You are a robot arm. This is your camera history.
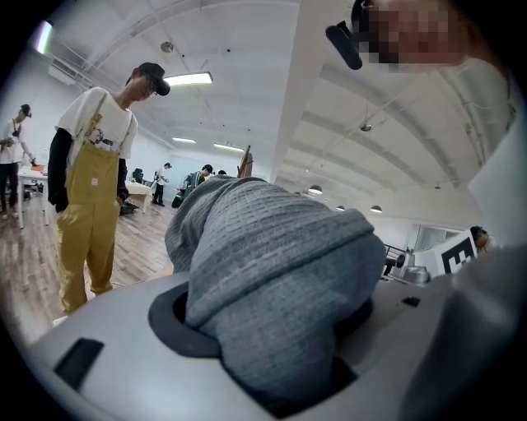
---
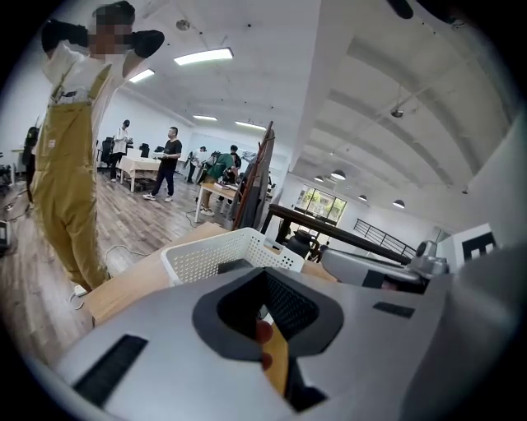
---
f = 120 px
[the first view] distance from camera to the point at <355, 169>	13 ft.
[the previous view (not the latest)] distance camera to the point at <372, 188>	16 ft.
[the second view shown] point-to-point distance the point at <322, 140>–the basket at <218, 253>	17 ft.
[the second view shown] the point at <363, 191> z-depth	17 ft.
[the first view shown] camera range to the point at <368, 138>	8 ft.
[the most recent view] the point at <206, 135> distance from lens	16 ft.
